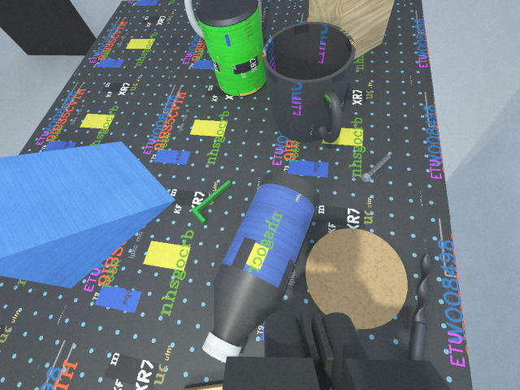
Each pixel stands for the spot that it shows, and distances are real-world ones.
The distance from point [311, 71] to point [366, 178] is 15.4 cm.
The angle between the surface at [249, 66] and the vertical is 0°.
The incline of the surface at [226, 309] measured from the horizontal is 31°.
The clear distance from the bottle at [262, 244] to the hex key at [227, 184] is 4.9 cm.
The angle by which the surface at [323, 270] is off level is 0°.
